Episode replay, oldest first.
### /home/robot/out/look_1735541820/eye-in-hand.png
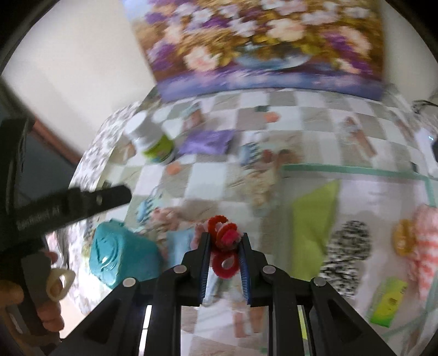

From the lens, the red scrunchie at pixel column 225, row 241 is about 0.108 meters away.
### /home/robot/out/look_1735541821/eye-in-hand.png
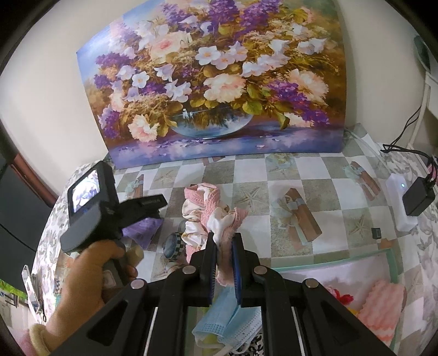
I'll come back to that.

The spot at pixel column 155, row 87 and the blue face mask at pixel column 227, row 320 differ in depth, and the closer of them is the blue face mask at pixel column 227, row 320.
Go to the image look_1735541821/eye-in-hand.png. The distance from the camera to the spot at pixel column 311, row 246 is 0.209 meters.
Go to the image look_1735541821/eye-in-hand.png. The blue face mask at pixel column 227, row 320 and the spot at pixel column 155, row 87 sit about 0.395 meters from each other.
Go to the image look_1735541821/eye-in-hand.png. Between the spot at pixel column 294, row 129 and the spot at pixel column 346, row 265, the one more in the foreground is the spot at pixel column 346, row 265.
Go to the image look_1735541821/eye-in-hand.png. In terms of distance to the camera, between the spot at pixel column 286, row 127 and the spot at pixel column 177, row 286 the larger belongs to the spot at pixel column 286, row 127.
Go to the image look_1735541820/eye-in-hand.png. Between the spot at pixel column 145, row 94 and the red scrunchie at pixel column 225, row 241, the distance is 0.619 meters.
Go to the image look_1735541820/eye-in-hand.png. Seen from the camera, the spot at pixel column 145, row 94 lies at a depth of 0.494 meters.
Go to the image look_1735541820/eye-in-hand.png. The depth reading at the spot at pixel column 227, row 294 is 0.187 meters.
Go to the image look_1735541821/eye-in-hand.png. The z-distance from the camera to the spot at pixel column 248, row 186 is 0.296 meters.
